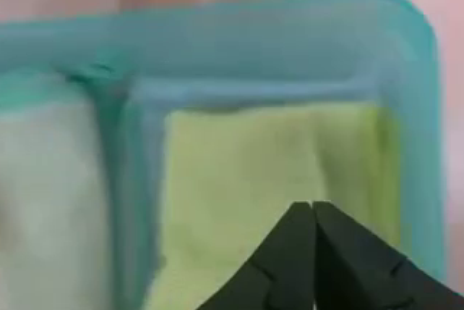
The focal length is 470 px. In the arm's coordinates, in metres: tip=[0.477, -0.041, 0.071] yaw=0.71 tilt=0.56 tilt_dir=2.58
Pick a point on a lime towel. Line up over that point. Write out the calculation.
Lime towel: pixel (269, 194)
Where the gripper would land: (324, 219)
Gap right in the picture ≈ -0.018 m
Gap up in the picture ≈ 0.009 m
Picture right, in the arm's axes = (cos(yaw), sin(yaw)) = (cos(0.71), sin(0.71)) = (0.758, 0.652)
Picture up, in the arm's axes = (-sin(yaw), cos(yaw)) = (-0.652, 0.758)
Move = gap right · picture right + gap up · picture up = -0.018 · (0.758, 0.652) + 0.009 · (-0.652, 0.758) = (-0.020, -0.005) m
New position = tip + move = (0.477, -0.041) + (-0.020, -0.005) = (0.457, -0.046) m
Distance to move = √((-0.020)² + (-0.005)²) = 0.021 m
Lined up before the move (within 0.02 m)? 0.021 ≥ 0.02, so no
